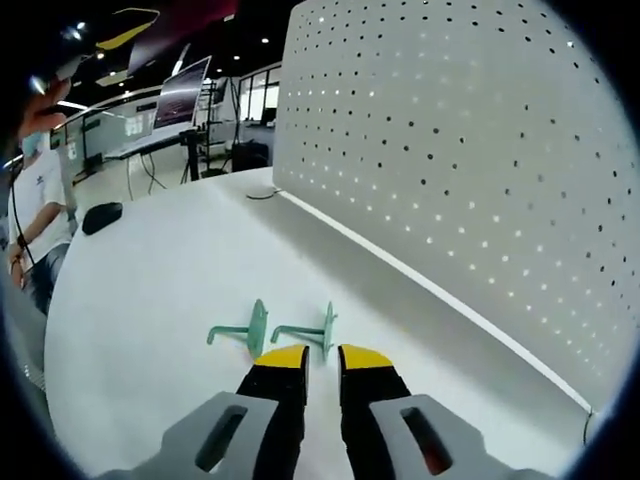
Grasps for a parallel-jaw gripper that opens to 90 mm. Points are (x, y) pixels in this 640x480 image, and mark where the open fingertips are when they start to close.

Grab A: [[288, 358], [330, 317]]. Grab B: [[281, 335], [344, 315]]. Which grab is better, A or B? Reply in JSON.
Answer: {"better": "B", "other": "slips"}

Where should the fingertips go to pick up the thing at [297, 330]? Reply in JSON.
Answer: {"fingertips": [[278, 330], [344, 341]]}

